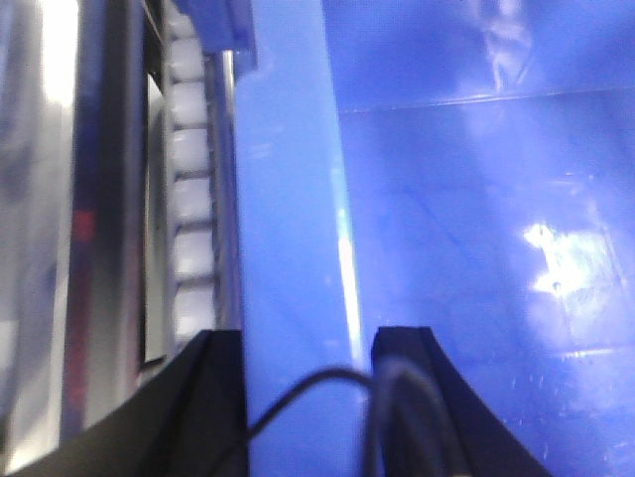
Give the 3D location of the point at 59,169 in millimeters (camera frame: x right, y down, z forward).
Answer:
(-148, -28, 296)

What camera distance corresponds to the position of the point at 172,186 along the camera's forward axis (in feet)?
1.058

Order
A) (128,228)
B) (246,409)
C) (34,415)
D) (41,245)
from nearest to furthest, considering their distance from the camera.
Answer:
(246,409)
(34,415)
(41,245)
(128,228)

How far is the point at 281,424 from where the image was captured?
9.1cm

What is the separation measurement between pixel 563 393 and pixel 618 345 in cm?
4.5

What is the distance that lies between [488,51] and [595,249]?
0.127m

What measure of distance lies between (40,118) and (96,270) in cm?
10.3

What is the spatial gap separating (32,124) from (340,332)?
289mm

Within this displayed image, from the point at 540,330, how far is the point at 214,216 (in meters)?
0.200

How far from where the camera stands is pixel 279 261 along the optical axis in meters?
0.105

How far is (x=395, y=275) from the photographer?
0.271m

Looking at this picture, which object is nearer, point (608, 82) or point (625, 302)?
point (625, 302)

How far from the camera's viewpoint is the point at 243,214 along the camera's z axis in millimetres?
108

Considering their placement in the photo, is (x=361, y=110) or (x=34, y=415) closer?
(x=34, y=415)

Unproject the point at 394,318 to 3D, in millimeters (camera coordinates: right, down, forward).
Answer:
(48, 55, 263)

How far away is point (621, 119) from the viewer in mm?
297

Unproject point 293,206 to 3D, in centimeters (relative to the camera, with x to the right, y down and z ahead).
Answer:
(-0.3, -0.2, 10.9)

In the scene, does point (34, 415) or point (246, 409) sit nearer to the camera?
point (246, 409)

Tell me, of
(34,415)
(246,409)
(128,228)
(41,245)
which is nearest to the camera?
(246,409)

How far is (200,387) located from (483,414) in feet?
0.168

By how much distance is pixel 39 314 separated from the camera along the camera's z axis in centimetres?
26.7

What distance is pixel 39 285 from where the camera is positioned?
27.2 cm

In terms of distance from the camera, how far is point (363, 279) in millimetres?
269
